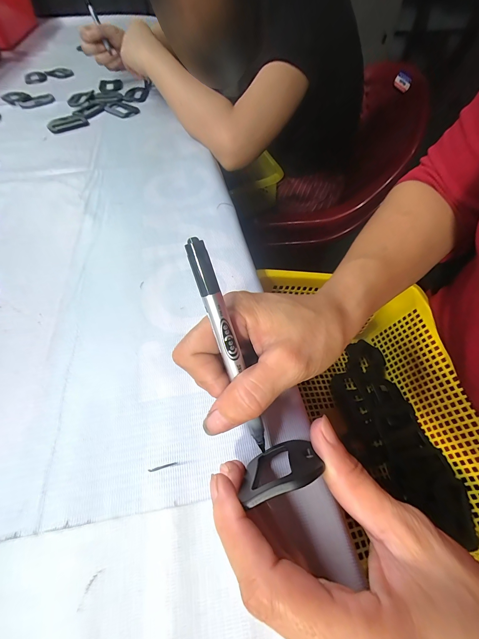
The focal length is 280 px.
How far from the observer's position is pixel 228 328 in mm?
141

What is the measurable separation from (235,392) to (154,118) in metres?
0.52

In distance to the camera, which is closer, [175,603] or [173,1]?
[175,603]

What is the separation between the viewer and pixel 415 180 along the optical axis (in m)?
0.26

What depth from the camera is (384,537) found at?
112mm

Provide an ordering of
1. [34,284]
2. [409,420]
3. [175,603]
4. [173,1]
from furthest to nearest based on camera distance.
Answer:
[173,1]
[409,420]
[34,284]
[175,603]

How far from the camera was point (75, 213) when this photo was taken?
31.8 centimetres

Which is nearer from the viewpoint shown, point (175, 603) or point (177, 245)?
point (175, 603)

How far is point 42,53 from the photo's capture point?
2.330 feet

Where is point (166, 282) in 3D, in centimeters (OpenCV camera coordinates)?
(-6.7, -3.4, 25.8)

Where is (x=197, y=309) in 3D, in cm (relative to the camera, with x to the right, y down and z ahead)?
(-3.6, -0.8, 23.9)

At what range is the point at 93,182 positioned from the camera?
1.164 feet

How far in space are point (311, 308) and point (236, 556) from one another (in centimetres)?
11.6

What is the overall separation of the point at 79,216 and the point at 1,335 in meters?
0.16

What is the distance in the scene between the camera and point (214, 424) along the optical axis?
14.2cm

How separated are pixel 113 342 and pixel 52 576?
0.453 ft

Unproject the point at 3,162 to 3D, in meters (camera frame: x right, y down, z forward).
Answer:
(-0.329, -0.219, 0.390)

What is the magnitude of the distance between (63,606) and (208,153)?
1.527 ft

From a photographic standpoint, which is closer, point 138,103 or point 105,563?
point 105,563

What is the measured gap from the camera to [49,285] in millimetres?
255

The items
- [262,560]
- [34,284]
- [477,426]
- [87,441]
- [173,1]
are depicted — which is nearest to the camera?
[262,560]

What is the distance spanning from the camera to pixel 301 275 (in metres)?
0.32

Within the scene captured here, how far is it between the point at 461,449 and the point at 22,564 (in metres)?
0.38
